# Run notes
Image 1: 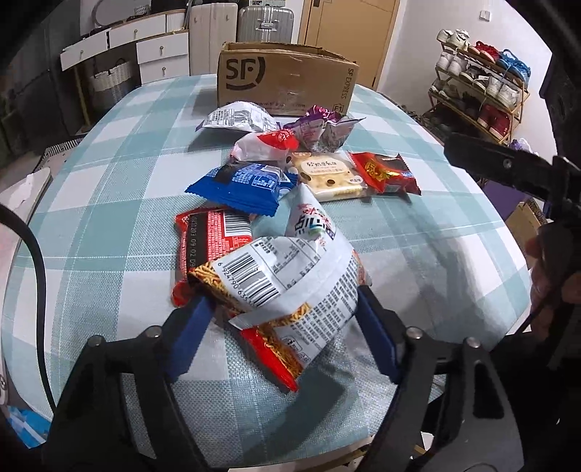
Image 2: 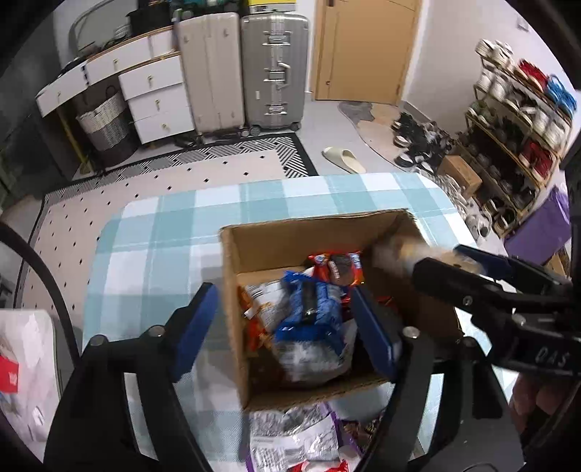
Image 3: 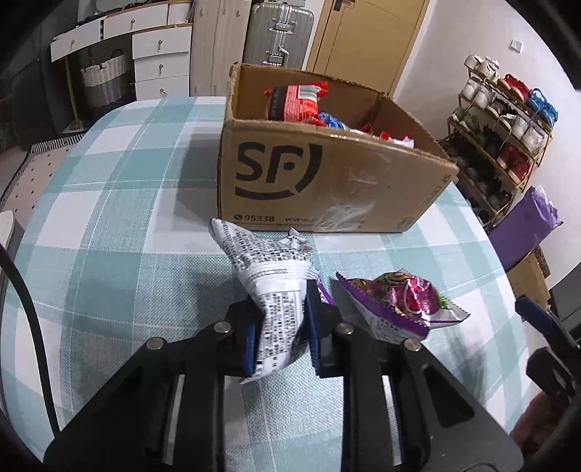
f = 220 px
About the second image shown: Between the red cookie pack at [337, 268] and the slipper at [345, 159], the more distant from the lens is the slipper.
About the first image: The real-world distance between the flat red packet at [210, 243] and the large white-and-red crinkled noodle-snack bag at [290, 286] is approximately 7 cm.
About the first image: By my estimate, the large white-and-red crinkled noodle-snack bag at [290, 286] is 10 cm from the camera.
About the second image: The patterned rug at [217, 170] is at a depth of 116 cm.
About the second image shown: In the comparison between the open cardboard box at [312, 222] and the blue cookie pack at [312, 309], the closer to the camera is the blue cookie pack.
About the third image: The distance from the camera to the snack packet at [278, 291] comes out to 9 cm.
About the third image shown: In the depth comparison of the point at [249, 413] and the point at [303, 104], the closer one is the point at [249, 413].
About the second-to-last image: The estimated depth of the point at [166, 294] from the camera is 27 cm.
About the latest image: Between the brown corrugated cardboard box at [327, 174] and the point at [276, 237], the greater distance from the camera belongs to the point at [276, 237].
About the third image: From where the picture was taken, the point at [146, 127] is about 28 cm away.
